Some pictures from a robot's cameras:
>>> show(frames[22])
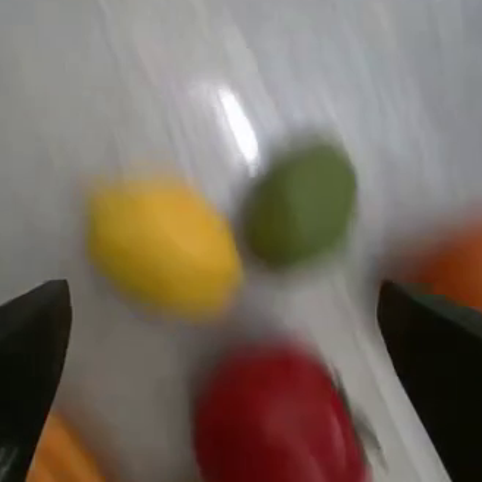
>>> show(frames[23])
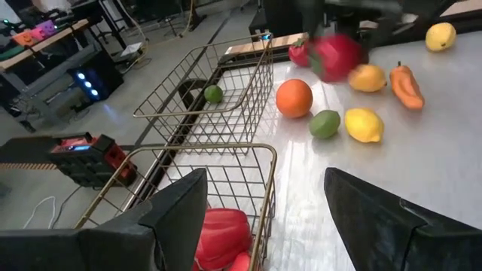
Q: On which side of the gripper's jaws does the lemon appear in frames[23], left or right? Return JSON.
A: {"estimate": "right"}
